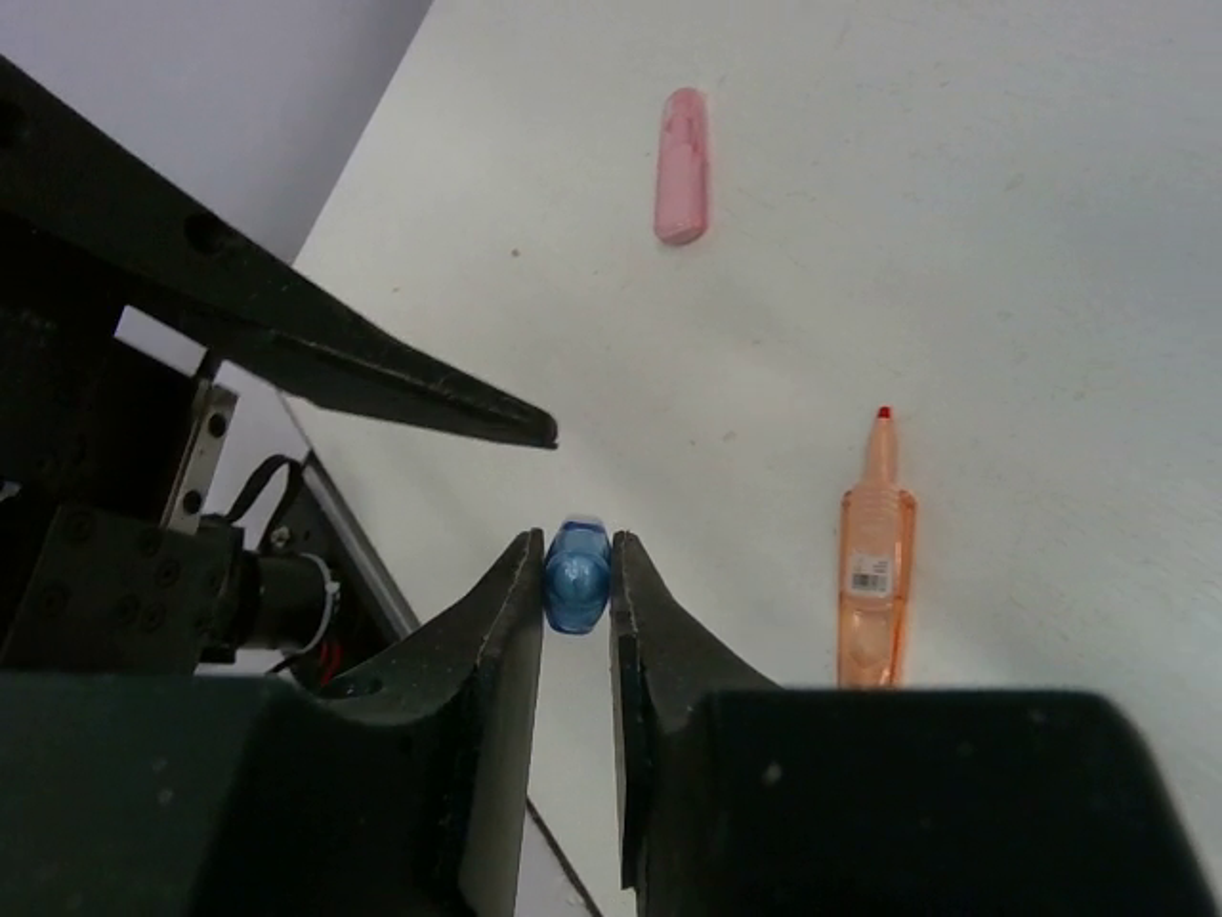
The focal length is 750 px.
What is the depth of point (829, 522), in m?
0.31
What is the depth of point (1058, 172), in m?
0.28
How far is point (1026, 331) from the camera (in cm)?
27.4
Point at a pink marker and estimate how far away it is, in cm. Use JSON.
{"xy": [680, 209], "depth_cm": 37.2}
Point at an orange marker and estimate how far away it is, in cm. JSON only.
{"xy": [875, 511], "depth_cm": 28.3}
